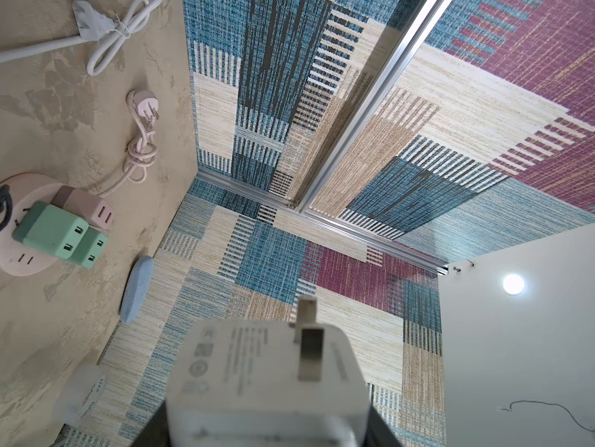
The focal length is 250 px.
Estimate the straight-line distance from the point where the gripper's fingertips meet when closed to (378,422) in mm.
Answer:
43

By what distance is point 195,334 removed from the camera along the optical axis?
74mm

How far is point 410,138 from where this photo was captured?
0.570 m

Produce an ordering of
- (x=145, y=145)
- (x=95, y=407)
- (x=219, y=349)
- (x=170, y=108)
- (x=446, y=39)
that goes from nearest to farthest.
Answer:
(x=219, y=349) → (x=145, y=145) → (x=446, y=39) → (x=170, y=108) → (x=95, y=407)

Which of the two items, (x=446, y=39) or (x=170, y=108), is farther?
(x=170, y=108)

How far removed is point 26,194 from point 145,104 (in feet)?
0.668

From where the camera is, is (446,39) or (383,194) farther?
(383,194)

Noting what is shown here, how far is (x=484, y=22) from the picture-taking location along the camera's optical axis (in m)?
0.386

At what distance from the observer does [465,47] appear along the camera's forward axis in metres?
0.415

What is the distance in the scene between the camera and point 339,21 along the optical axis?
0.423 meters

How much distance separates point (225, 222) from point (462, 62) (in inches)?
26.68

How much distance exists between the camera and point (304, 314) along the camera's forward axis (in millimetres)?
77

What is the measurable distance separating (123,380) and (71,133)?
1.929ft

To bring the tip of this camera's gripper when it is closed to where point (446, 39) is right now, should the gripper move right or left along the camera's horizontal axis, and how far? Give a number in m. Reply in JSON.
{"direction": "right", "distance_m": 0.240}

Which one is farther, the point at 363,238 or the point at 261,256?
the point at 363,238

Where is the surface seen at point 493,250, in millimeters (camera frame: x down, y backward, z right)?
(71, -822, 568)

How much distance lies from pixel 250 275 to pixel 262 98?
1.557 ft

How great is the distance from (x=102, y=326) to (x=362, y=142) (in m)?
0.703

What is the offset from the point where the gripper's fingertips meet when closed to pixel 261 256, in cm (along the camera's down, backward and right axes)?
(5.0, -71.2, -10.8)

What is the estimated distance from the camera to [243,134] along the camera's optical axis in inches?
26.68

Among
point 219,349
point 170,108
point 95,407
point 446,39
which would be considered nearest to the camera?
point 219,349

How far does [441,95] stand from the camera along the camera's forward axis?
480 millimetres

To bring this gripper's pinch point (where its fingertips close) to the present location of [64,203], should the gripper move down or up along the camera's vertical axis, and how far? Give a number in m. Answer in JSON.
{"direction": "up", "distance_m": 0.067}

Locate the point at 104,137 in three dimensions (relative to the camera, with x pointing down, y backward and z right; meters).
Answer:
(-0.115, -0.321, -0.276)

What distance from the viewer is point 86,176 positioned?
12.20 inches

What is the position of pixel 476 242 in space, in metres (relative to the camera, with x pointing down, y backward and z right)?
(0.050, -0.810, 0.517)

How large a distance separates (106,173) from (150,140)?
9.0cm
